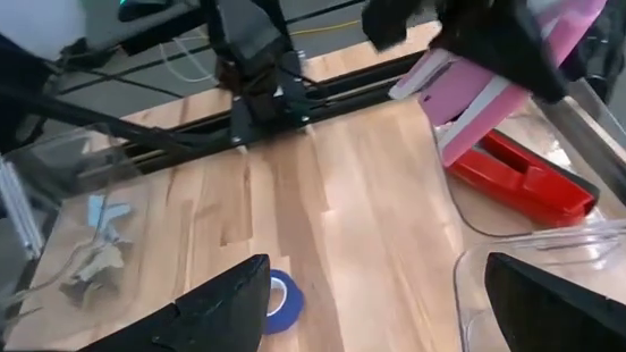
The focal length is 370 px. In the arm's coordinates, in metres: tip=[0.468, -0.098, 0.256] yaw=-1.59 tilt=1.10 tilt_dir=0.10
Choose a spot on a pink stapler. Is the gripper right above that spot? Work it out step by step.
Pink stapler: at (484, 66)
Going straight down, the gripper lands: below the picture
Offset right in the picture ≈ 0.057 m
Offset up in the picture ≈ 0.121 m
Picture right, in the arm's axes = (cos(yaw), sin(yaw)) = (cos(-1.59), sin(-1.59)) = (-0.019, -1.000)
Picture up, in the arm's axes = (-sin(yaw), cos(yaw)) = (1.000, -0.019)
Move = offset right · picture right + offset up · picture up = 0.057 · (-0.019, -1.000) + 0.121 · (1.000, -0.019) = (0.120, -0.059) m
Goal = tip + move = (0.468, -0.098) + (0.120, -0.059) = (0.588, -0.157) m
Length of the move = √(0.120² + (-0.059)²) = 0.134 m
Lined up (within 0.02 m)? 0.134 ≥ 0.02, so no
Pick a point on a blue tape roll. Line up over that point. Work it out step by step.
Blue tape roll: at (282, 317)
Going straight down, the gripper lands: below the picture
Offset right in the picture ≈ -0.132 m
Offset up in the picture ≈ 0.098 m
Picture right, in the arm's axes = (cos(yaw), sin(yaw)) = (cos(-1.59), sin(-1.59)) = (-0.019, -1.000)
Picture up, in the arm's axes = (-sin(yaw), cos(yaw)) = (1.000, -0.019)
Move = offset right · picture right + offset up · picture up = -0.132 · (-0.019, -1.000) + 0.098 · (1.000, -0.019) = (0.101, 0.130) m
Goal = tip + move = (0.468, -0.098) + (0.101, 0.130) = (0.569, 0.032) m
Length of the move = √(0.101² + 0.130²) = 0.165 m
Already lined up (within 0.02 m)? 0.165 ≥ 0.02, so no
